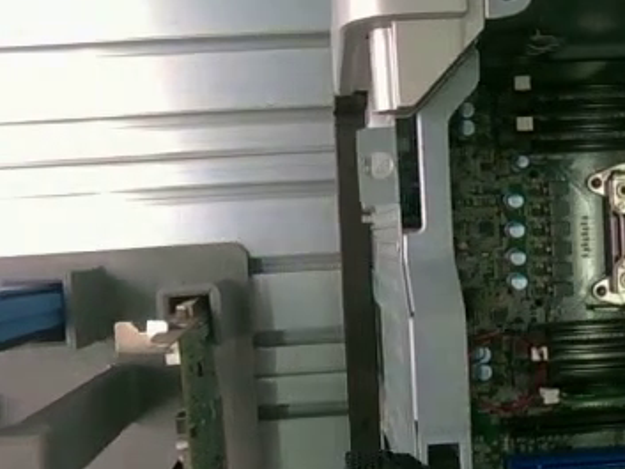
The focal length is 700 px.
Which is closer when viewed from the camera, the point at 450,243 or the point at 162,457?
the point at 450,243

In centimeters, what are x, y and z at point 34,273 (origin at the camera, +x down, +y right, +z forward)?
(2.1, -14.7, 37.5)

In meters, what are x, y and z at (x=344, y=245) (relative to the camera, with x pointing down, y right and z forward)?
(0.006, 0.017, 0.359)

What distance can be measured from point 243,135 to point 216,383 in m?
0.13

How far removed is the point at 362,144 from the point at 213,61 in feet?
0.60

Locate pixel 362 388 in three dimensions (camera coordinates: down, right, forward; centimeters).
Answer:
(8.0, 2.6, 35.9)

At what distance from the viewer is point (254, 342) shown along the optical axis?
0.38 m

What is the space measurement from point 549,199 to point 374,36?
6.89 inches

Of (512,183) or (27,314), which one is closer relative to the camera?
(27,314)

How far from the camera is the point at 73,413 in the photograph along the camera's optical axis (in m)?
0.28

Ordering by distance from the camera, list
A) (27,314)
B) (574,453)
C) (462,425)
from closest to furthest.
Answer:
(462,425) < (27,314) < (574,453)

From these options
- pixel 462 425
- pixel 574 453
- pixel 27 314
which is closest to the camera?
pixel 462 425

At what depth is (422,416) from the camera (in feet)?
0.68

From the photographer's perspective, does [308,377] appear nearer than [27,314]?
No

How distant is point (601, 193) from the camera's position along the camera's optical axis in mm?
353

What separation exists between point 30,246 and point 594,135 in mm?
303

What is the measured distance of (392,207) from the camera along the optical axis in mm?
229

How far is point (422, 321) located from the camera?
0.679 ft

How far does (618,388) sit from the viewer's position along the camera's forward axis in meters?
0.35

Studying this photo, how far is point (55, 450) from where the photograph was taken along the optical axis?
240 millimetres

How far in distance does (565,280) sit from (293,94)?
0.17 m

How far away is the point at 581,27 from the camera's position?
30.2cm

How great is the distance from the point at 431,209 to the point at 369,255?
13.5 centimetres
